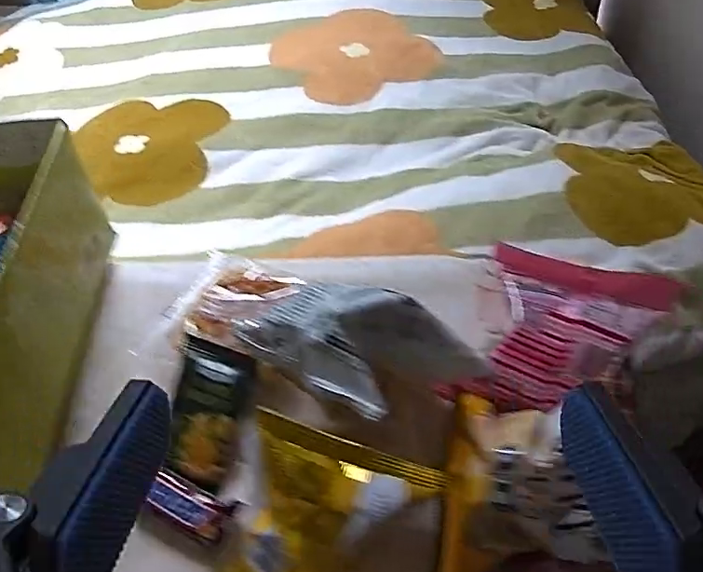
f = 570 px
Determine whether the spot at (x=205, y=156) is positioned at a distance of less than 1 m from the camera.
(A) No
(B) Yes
(B)
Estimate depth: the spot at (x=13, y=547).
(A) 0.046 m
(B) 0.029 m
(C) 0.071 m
(C)
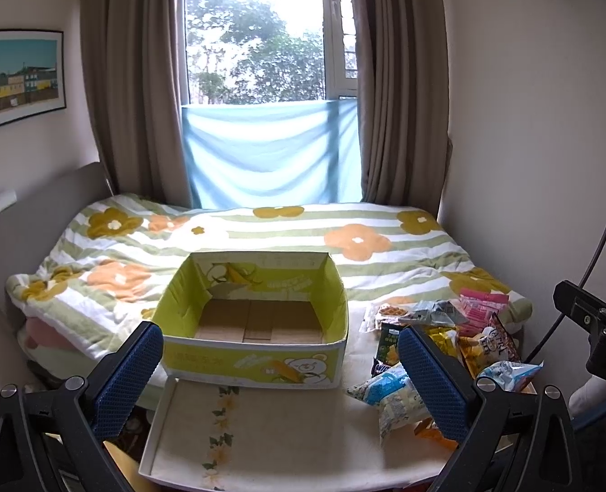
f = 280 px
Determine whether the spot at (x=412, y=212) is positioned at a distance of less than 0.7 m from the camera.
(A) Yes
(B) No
(B)
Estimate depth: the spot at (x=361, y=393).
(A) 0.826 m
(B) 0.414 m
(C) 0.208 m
(B)
